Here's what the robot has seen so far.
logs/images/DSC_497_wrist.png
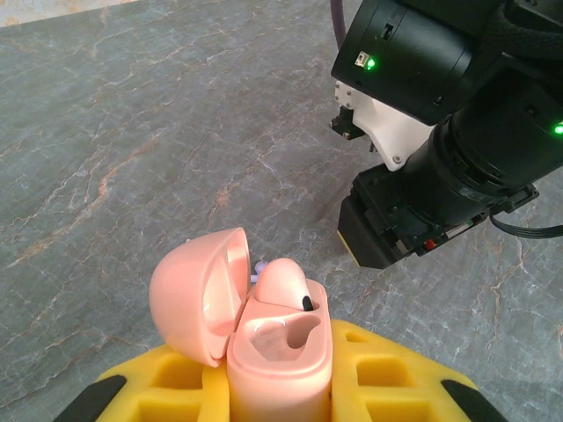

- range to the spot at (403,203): 22.9 centimetres
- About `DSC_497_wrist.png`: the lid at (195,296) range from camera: 6.2 centimetres
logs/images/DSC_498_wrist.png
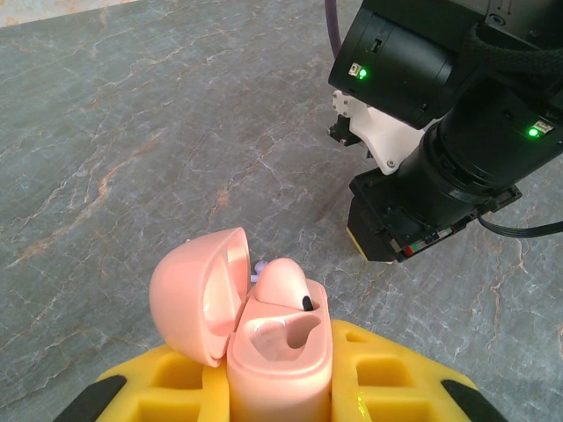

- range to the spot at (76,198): 32.0 centimetres
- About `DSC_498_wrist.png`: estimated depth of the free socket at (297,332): 7.5 centimetres
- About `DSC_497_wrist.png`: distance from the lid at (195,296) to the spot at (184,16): 52.0 centimetres
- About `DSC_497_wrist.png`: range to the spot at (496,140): 16.2 centimetres
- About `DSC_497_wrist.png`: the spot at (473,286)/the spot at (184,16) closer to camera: The spot at (473,286)
